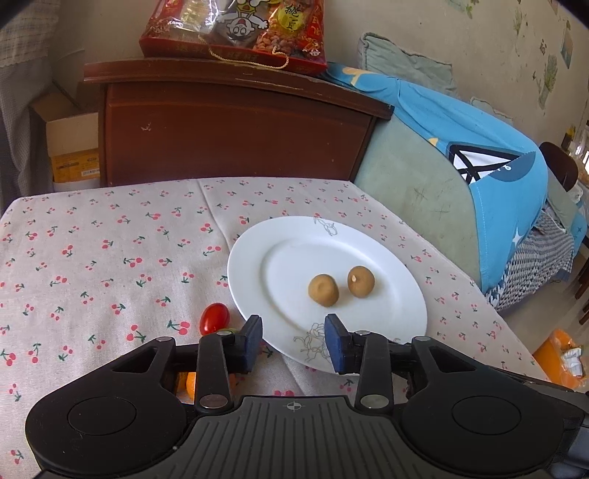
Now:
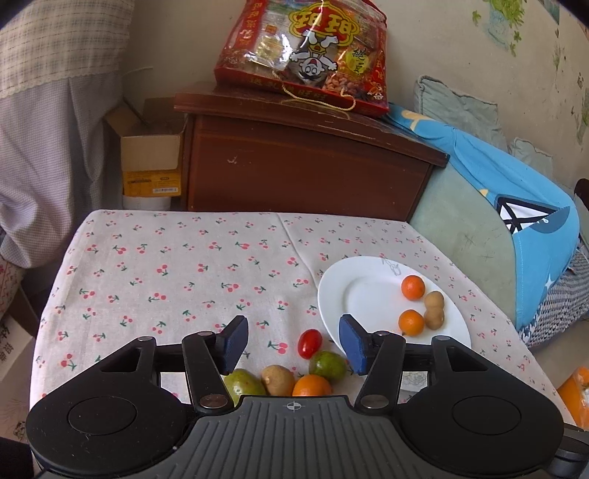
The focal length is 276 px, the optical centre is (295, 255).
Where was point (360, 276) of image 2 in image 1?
[286, 238]
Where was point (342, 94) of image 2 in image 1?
[274, 52]
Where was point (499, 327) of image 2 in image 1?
[462, 289]
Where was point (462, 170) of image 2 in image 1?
[408, 119]
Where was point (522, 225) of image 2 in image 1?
[480, 174]
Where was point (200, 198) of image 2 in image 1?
[117, 173]
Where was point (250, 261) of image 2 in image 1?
[159, 231]
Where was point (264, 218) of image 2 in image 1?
[181, 185]
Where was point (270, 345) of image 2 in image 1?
[169, 325]
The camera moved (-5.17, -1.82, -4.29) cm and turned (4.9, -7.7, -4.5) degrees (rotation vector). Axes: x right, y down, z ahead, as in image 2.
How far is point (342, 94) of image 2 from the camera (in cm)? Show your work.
Match in image 1: (274, 52)
Lens distortion: too large to triangulate
Depth by eye ~ 52.0 cm
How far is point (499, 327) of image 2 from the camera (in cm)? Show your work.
Match in image 1: (462, 289)
Lens distortion: too large to triangulate
Depth by eye ~ 32.3 cm
